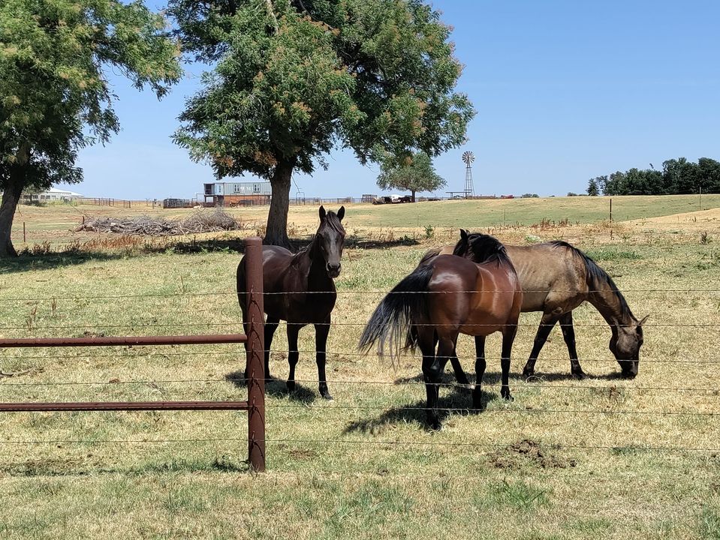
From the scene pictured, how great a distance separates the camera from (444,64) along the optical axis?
93.7ft

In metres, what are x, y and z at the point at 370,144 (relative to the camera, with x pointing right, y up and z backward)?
(0.40, 4.80, -28.14)

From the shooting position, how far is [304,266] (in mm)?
9656

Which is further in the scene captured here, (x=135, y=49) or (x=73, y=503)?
(x=135, y=49)

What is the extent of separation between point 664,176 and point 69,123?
67.2m

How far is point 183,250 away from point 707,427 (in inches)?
868

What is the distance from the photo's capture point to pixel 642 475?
637 centimetres

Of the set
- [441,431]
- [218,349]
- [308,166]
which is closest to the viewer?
[441,431]

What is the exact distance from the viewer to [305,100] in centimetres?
2517

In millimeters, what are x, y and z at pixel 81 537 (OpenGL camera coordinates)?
(-1950, -1874, -5160)

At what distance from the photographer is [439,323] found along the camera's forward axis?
25.9ft

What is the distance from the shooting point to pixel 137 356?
11.8 m

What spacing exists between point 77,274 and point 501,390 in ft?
49.5

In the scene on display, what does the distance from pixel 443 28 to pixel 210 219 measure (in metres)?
19.3

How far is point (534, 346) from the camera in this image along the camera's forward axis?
1054 centimetres

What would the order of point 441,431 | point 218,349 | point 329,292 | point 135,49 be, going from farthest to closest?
point 135,49 → point 218,349 → point 329,292 → point 441,431

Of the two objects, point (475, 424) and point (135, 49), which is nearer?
point (475, 424)

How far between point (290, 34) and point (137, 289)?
40.7 ft

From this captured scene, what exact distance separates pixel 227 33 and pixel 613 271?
16470 millimetres

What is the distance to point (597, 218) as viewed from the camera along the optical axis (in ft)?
141

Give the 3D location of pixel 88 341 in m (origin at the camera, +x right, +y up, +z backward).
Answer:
(-2.32, -0.61, -6.30)

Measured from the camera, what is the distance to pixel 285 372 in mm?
10961

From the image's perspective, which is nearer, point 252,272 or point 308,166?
point 252,272
